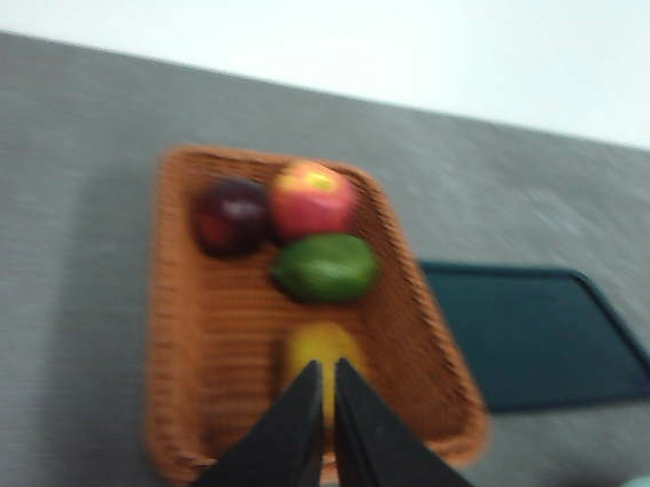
(1) in the picture how much farther away pixel column 329, row 199 is than pixel column 30, row 366
Reply in plain English.
Solution: By about 9.3 cm.
(2) closer one? pixel column 628, row 477 / pixel column 616, row 263
Reply in plain English.
Solution: Closer: pixel column 628, row 477
(3) I'd like the distance from the camera to pixel column 14, row 356. Reply in plain English.
Solution: Close to 32.4 cm.
(4) Which is further off, pixel column 623, row 156 or pixel column 25, row 269? Reply in plain English.
Solution: Probably pixel column 623, row 156.
(5) Tell me how far it is between pixel column 14, row 356 and pixel column 623, row 156. Reply in plain English.
Solution: I get 95.4 cm.
(6) Measure pixel column 30, row 366 to pixel column 628, row 477, straight line. Reply in plain English.
Solution: Looks like 43.0 cm.
